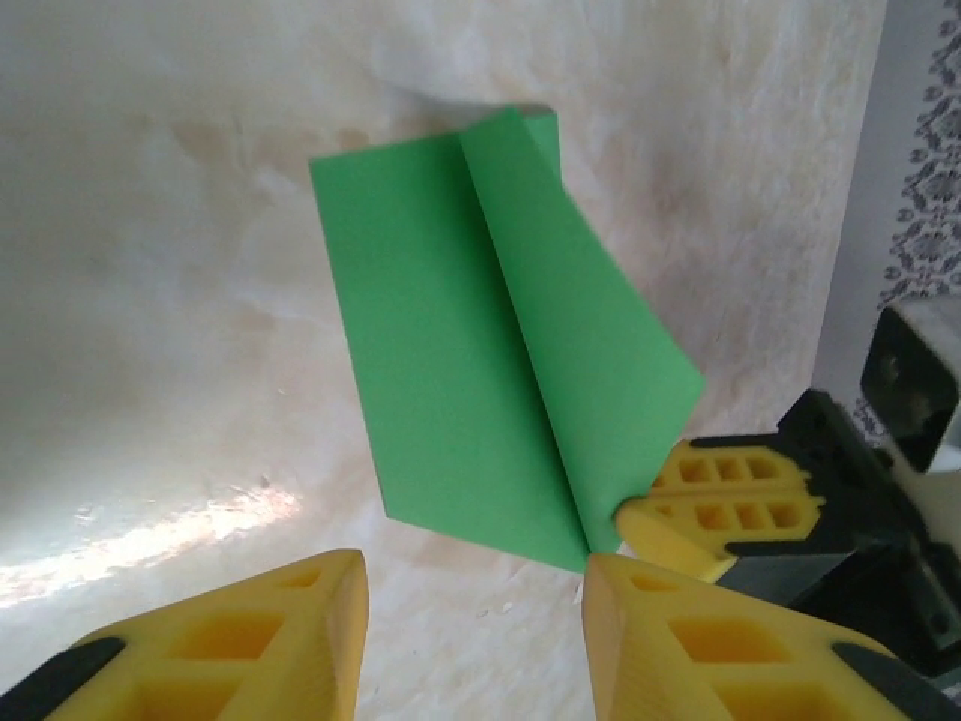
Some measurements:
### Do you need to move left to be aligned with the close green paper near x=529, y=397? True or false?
False.

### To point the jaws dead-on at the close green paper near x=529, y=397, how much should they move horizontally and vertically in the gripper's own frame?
Right 19 mm / down 29 mm.

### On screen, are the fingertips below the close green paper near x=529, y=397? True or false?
True.

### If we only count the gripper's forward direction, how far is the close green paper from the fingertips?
112 mm.

